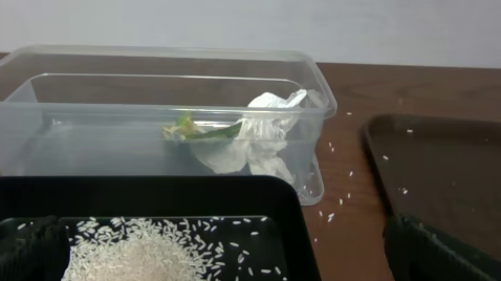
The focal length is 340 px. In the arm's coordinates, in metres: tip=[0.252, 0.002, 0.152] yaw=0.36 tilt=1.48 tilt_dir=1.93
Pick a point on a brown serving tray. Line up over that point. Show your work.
Brown serving tray: at (465, 171)
Going straight down, the gripper lands: below the image
Gap right in the image ≈ 0.268 m
Gap up in the image ≈ 0.216 m
Image right, in the arm's axes = (cos(yaw), sin(yaw)) = (cos(0.36), sin(0.36)) = (0.936, 0.352)
Image up, in the arm's axes = (-sin(yaw), cos(yaw)) = (-0.352, 0.936)
Move = gap right * image right + gap up * image up = 0.268 * (0.936, 0.352) + 0.216 * (-0.352, 0.936) = (0.175, 0.297) m
New position = tip + move = (0.252, 0.002) + (0.175, 0.297) = (0.427, 0.299) m
Distance to move = sqrt(0.175^2 + 0.297^2) = 0.345 m
Lined up already (within 0.02 m)? 0.345 >= 0.02, so no
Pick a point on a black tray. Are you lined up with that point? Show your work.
Black tray: at (4, 201)
Going straight down, the gripper lands: below the image
Gap right in the image ≈ -0.182 m
Gap up in the image ≈ 0.143 m
Image right, in the arm's axes = (cos(yaw), sin(yaw)) = (cos(0.36), sin(0.36)) = (0.936, 0.352)
Image up, in the arm's axes = (-sin(yaw), cos(yaw)) = (-0.352, 0.936)
Move = gap right * image right + gap up * image up = -0.182 * (0.936, 0.352) + 0.143 * (-0.352, 0.936) = (-0.221, 0.070) m
New position = tip + move = (0.252, 0.002) + (-0.221, 0.070) = (0.031, 0.072) m
Distance to move = sqrt((-0.221)^2 + 0.070^2) = 0.232 m
Lined up (within 0.02 m)? 0.232 >= 0.02, so no
